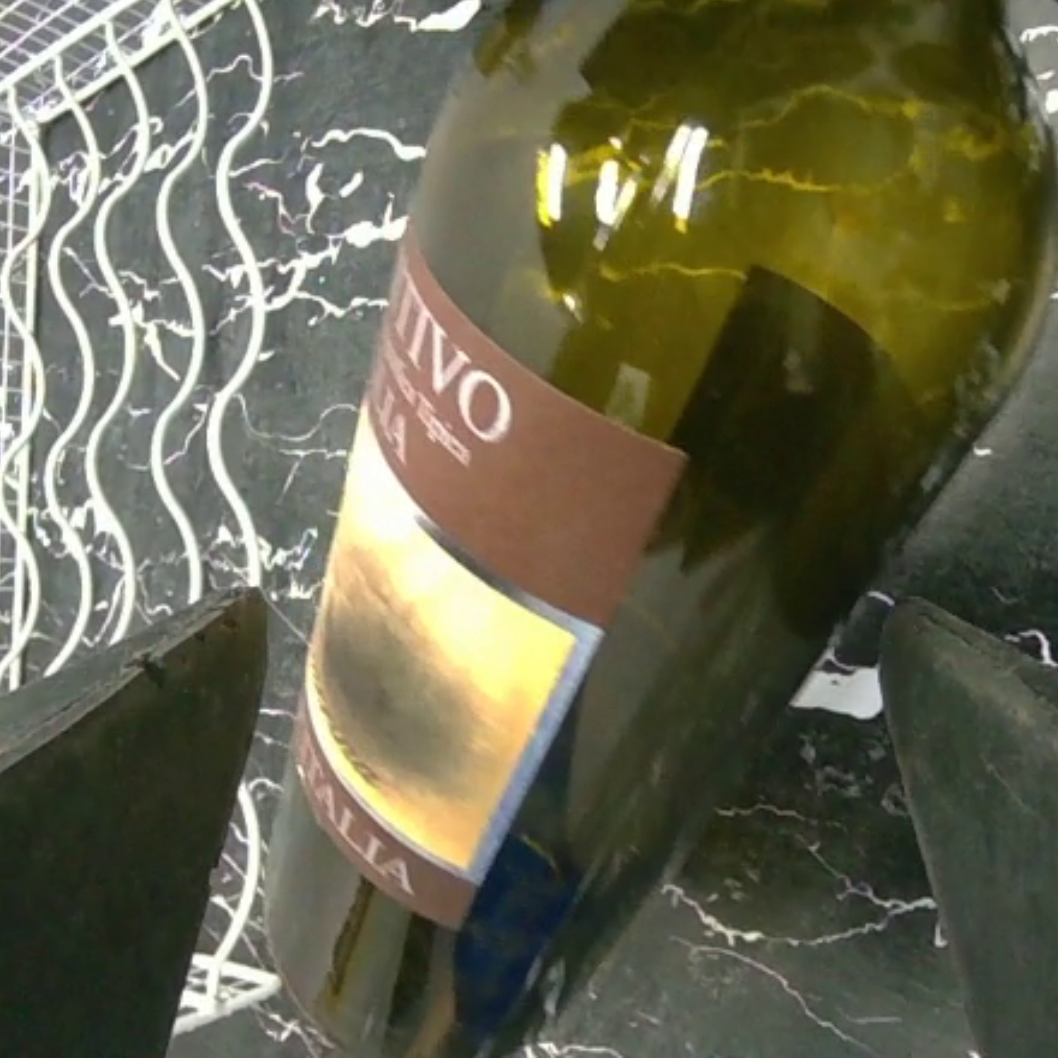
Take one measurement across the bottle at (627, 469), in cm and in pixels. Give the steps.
Actual size: about 6.4 cm
Edge pixels: (364, 405), (901, 536)
Size in the image = sqrt((901 - 364)^2 + (536 - 405)^2) = 553 px
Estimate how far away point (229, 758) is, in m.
0.14
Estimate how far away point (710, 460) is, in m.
0.10
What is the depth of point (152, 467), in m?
0.41
